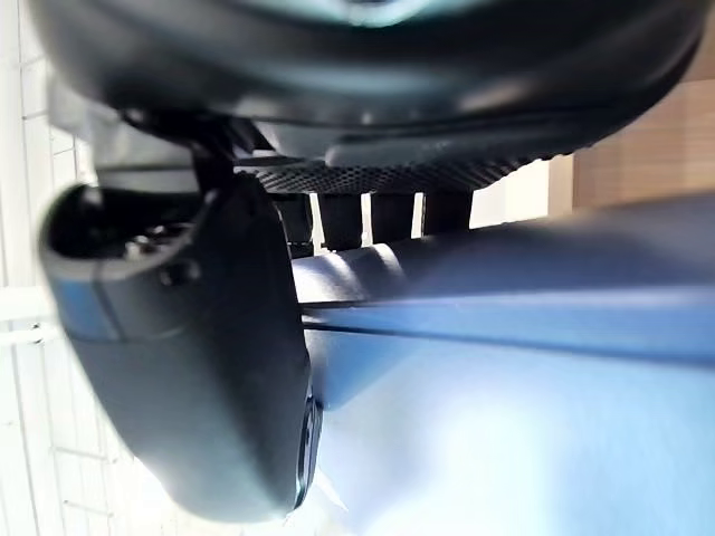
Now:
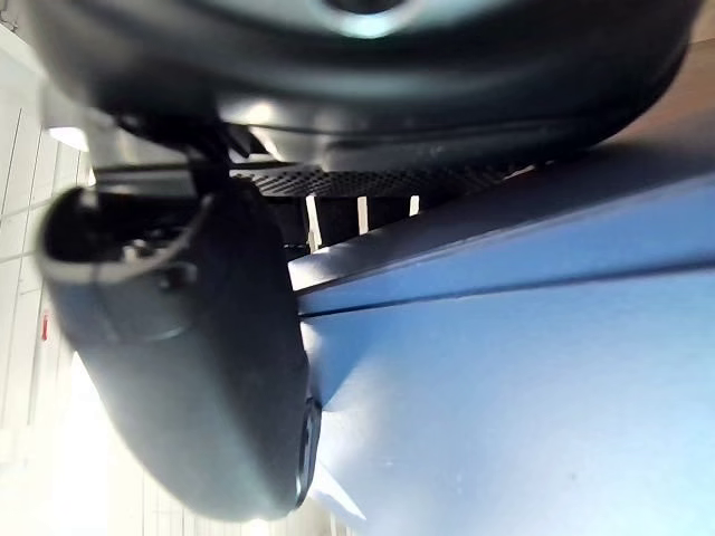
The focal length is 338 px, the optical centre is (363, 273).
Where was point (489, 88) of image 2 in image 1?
moved
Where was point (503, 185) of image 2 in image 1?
moved
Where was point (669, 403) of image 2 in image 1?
out of view
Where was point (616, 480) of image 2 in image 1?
out of view
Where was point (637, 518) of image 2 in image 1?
out of view
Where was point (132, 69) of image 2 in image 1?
on the gripper
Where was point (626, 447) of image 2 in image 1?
out of view
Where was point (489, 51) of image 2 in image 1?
on the gripper
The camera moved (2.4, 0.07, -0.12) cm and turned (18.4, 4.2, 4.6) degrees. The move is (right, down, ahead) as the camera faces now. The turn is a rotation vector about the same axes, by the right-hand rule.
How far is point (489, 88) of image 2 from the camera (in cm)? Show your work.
In image 1: it moved, so can't triangulate
Depth by eye: about 4.7 cm
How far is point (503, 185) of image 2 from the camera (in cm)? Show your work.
In image 1: it moved, so can't triangulate
Depth by eye: about 6.4 cm
